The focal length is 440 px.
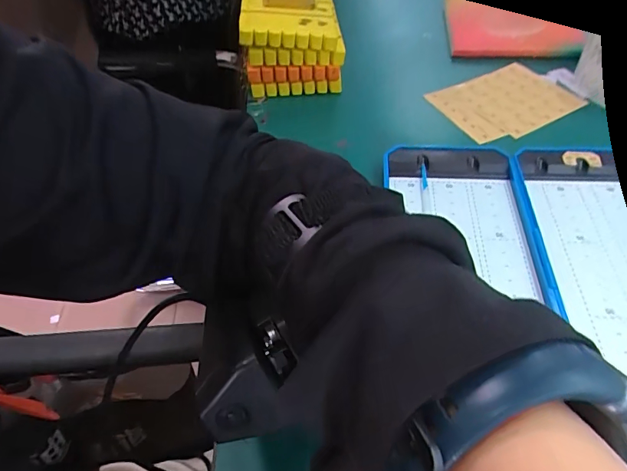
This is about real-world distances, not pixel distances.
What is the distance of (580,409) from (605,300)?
19.0cm

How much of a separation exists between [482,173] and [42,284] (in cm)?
27.1

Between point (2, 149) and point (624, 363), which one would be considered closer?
point (2, 149)

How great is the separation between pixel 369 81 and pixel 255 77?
10.6 centimetres

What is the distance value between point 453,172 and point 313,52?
159mm

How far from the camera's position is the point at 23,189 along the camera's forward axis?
17.6cm

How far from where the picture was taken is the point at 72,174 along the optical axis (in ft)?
0.576

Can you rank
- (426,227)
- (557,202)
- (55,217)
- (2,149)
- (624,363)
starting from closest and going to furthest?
(426,227), (2,149), (55,217), (624,363), (557,202)

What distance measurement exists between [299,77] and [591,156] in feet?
0.757

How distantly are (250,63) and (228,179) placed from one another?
213 mm

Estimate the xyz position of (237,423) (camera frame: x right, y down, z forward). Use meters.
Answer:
(-0.027, 0.067, 0.159)

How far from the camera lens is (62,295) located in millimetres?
224

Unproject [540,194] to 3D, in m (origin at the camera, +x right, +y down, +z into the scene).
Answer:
(0.149, -0.027, 0.290)

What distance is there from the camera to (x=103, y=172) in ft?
0.580

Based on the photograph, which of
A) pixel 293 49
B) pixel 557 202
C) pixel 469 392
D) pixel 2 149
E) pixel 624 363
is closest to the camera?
pixel 469 392

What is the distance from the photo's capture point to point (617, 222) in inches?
10.72

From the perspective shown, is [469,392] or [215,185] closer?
[469,392]

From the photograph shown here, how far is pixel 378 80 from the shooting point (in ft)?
1.372

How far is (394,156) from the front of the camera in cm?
31.6

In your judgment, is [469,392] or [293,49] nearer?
[469,392]

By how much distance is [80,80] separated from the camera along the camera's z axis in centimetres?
17.2

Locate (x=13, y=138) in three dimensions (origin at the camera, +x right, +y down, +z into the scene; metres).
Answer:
(-0.107, -0.035, 0.158)

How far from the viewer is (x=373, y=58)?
16.29 inches
